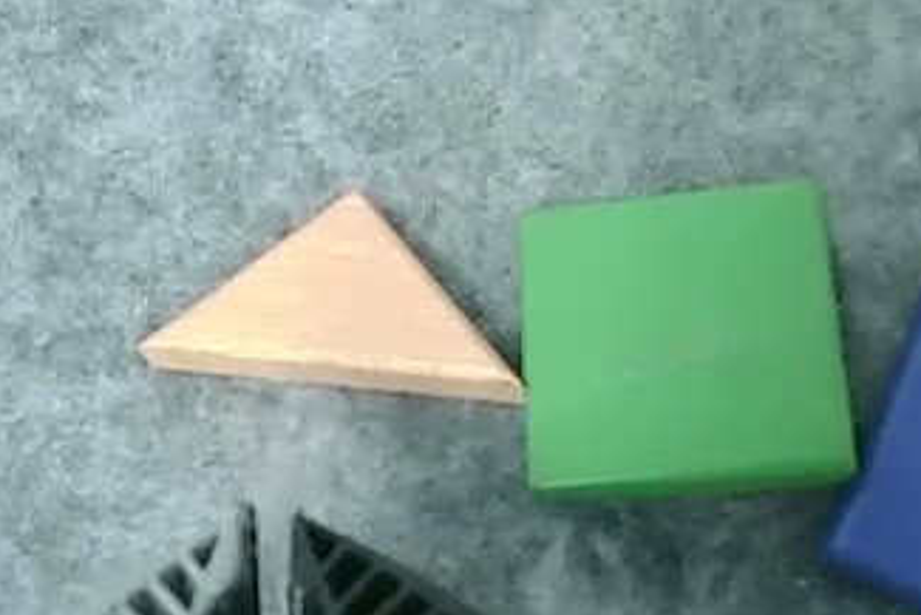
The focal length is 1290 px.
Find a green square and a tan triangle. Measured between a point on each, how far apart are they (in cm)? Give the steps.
Green square: at (684, 347), depth ≈ 15.4 cm
Tan triangle: at (335, 310), depth ≈ 17.0 cm
Difference in the image plane ≈ 4.2 cm
Depth difference = 17.0 - 15.4 = 1.6 cm
Straight-line distance = sqrt(difference in the image plane^2 + depth difference^2) = sqrt(4.2^2 + 1.6^2) = 4.5 cm
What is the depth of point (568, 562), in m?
0.17
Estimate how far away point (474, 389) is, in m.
0.17
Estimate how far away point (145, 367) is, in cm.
18.3
